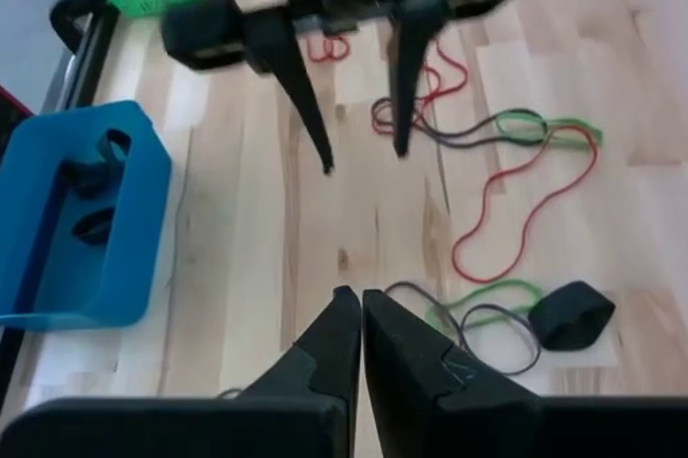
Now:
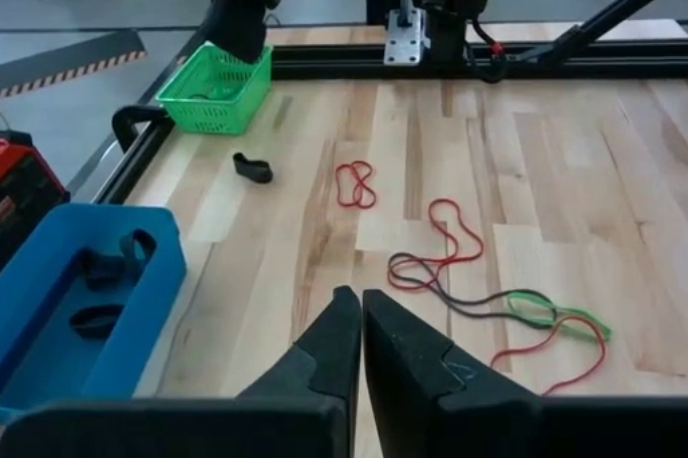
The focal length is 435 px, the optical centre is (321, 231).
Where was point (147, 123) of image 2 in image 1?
[89, 16]
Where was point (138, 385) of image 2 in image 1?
[154, 277]
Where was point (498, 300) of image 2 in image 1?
[486, 126]
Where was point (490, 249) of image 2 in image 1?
[474, 76]
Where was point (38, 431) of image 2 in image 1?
on the gripper
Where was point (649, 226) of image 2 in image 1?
[644, 16]
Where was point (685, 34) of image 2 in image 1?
out of view
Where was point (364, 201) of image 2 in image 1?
[337, 52]
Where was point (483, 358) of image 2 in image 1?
[476, 185]
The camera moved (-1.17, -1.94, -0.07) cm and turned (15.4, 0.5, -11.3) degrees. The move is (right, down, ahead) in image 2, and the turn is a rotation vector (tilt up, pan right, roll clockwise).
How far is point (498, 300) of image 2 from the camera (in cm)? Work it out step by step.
Same point in image 1: (486, 126)
Lens distortion: small
Corrected for the turn = (486, 126) rotated by (-15.4, -0.5, 11.3) degrees = (484, 277)
Shift in y = 277 - 300 = -23 px
Pixels from centre = 277 - 231 = 46 px
Depth = (focal length · move down - pixels from centre · move ahead) / shift = (435 · (-1.94) - 46 · (-0.07)) / (-23) = (-843.9 - (-3.22)) / (-23) = -840.68 / (-23) = 36.6 cm
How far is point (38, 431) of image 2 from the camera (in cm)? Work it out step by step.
Same point in image 1: it moves with the camera, so can't triangulate
Depth by eye ≈ 3.5 cm
